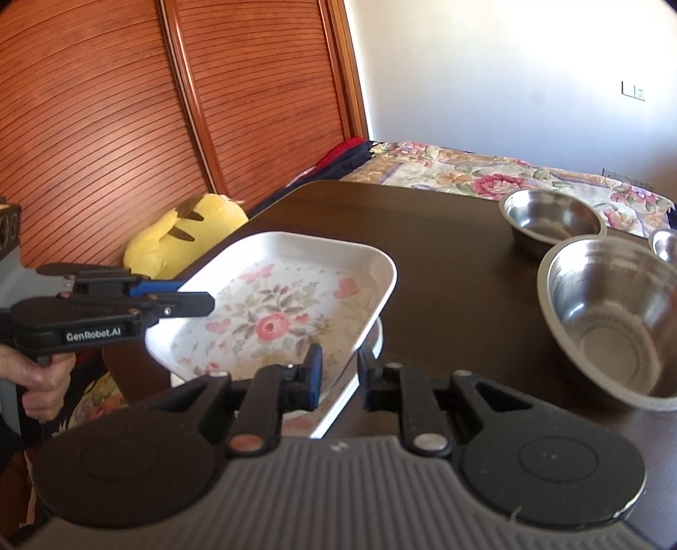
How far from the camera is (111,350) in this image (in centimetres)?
29.6

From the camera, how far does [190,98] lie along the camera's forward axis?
723 millimetres

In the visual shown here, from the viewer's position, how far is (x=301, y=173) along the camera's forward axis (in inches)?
46.43

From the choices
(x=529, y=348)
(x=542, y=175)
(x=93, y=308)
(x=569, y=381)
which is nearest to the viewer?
(x=93, y=308)

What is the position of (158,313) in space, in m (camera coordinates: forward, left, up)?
(0.179, 0.119, -0.023)

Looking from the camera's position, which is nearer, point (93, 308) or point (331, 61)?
point (93, 308)

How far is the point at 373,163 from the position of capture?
1239 millimetres

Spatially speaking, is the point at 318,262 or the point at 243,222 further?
the point at 243,222

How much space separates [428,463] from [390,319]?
0.221m

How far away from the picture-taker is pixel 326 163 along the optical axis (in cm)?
120.5

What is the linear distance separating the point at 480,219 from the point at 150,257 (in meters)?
0.711

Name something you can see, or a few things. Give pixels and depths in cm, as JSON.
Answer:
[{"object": "plate", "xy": [279, 309], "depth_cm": 19.3}]

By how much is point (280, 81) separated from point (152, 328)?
107.3 centimetres

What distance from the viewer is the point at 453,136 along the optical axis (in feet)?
6.246

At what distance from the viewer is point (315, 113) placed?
1137 mm

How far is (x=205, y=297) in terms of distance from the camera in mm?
199

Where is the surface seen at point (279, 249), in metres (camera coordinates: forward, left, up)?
(0.228, 0.045, 0.022)

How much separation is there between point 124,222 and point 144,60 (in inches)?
18.65
